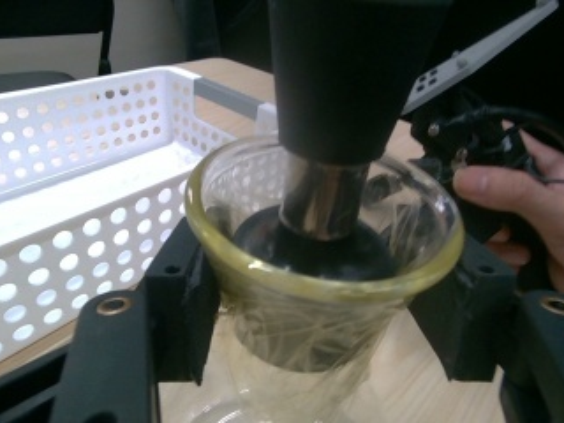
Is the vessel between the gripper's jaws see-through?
Yes, the vessel between the jaws is see-through.
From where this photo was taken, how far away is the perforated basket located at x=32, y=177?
30.1 cm
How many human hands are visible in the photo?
One human hand.
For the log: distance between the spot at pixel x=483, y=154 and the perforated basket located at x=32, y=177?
32.3 cm
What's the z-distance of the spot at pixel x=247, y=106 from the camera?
30.6 cm
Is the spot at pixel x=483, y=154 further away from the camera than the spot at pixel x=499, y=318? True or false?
True
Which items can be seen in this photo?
The photo shows a clear vessel with a yellowish rim, a black object with a shiny metallic band, a white basket with round holes, black gripper jaws, a person's hand holding black equipment, a light wooden table and part of a dark chair.
